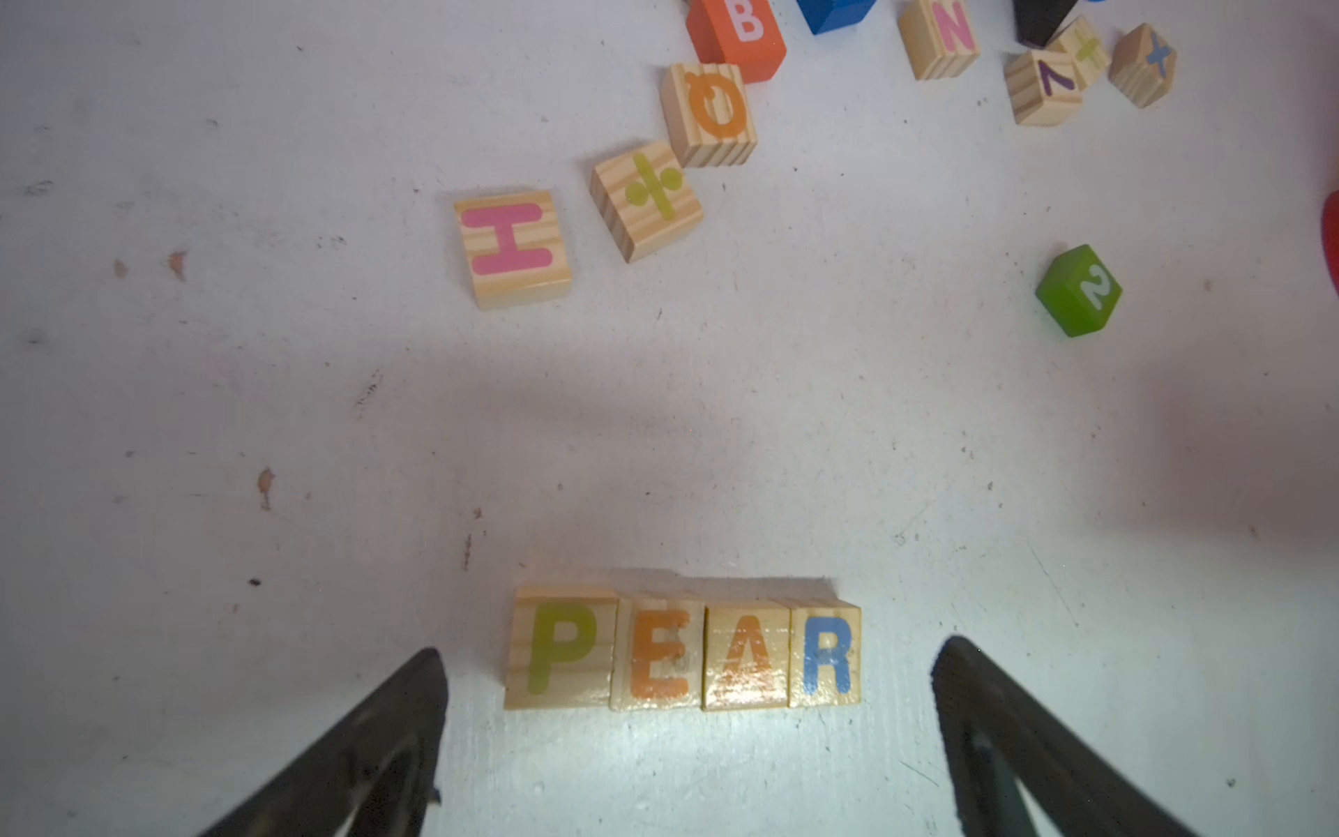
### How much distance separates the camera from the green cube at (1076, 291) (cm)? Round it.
22

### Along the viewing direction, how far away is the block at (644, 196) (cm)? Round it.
16

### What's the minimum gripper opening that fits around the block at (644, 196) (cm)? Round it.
3

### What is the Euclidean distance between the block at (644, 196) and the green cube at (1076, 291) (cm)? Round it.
21

